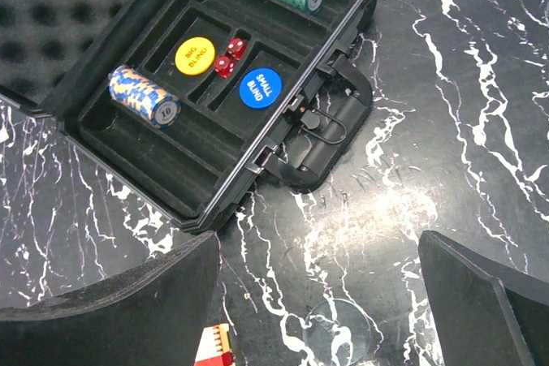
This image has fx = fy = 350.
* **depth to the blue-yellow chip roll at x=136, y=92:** 37 centimetres
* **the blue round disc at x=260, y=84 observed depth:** 39 centimetres
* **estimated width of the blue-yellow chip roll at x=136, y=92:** 4 centimetres
